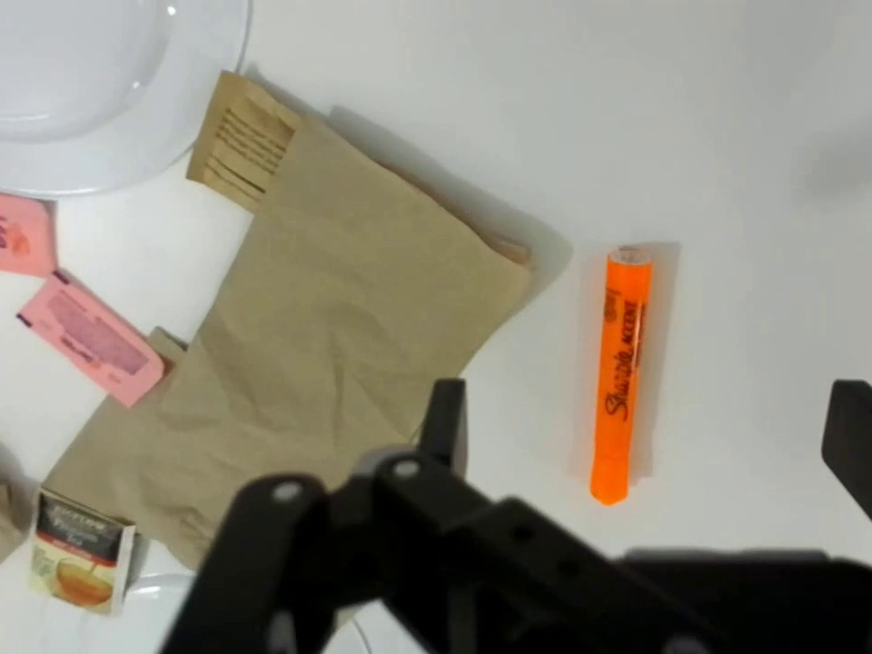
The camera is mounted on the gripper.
**Do you know how wide the tea bag packet at pixel (84, 553) is? In m, please. Use a full sentence.**
In reality, the tea bag packet at pixel (84, 553) is 0.051 m wide.

